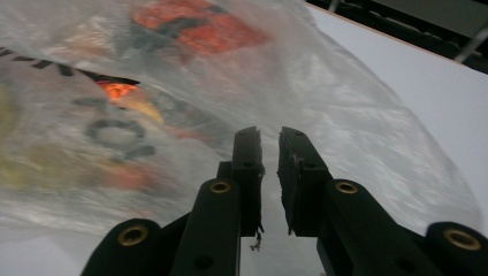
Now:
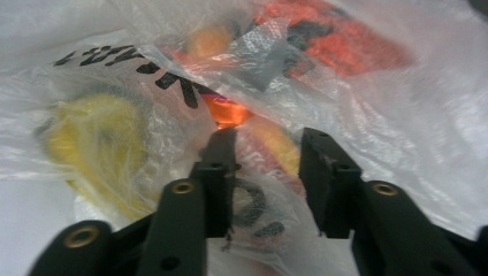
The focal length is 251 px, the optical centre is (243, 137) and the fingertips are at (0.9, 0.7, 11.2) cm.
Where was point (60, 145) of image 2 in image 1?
out of view
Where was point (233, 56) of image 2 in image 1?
[112, 47]
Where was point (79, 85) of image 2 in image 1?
out of view
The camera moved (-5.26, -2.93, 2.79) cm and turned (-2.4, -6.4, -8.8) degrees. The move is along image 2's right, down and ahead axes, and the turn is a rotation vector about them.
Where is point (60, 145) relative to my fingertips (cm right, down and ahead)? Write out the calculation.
Same point in image 1: out of view, so can't triangulate
Estimated depth: about 13.0 cm
Right of the camera = (x - centre x) * depth / focal length = (60 - 243) * 13.0 / 251 = -9.5 cm
Down from the camera = (y - centre y) * depth / focal length = (145 - 137) * 13.0 / 251 = 0.4 cm
Offset = (right, down, depth) - fingertips = (-9.5, 0.4, 13.0) - (0.9, 0.7, 11.2) = (-10.4, -0.3, 1.8) cm
Between the fingers? no
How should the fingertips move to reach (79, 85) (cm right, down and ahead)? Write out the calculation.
Same point in image 1: out of view, so can't triangulate
Estimated depth: about 14.6 cm
Right of the camera = (x - centre x) * depth / focal length = (79 - 243) * 14.6 / 251 = -9.5 cm
Down from the camera = (y - centre y) * depth / focal length = (85 - 137) * 14.6 / 251 = -3.0 cm
Offset = (right, down, depth) - fingertips = (-9.5, -3.0, 14.6) - (0.9, 0.7, 11.2) = (-10.4, -3.7, 3.4) cm
Between the fingers? no
